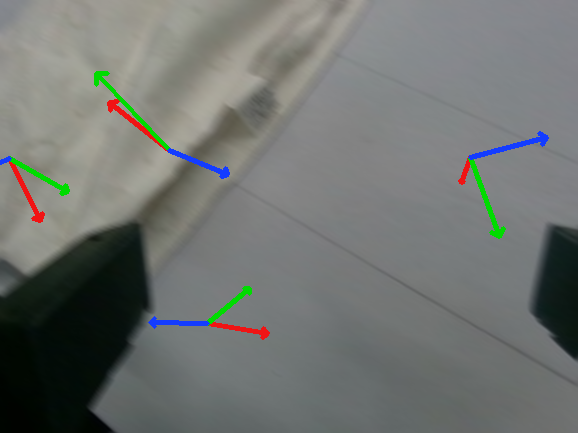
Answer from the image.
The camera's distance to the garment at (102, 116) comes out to 16.9 cm.
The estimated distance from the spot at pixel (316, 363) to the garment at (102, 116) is 13.6 cm.
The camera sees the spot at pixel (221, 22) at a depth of 17.3 cm.
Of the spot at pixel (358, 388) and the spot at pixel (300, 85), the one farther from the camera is the spot at pixel (300, 85).
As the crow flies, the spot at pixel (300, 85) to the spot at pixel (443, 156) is 8.0 cm.
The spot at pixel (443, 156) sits 18.2 cm from the camera.
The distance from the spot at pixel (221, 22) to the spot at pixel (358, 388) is 16.3 cm.
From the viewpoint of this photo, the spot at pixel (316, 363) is 15.3 cm away.
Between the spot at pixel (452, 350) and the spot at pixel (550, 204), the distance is 8.0 cm.
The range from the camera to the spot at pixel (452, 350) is 15.1 cm.
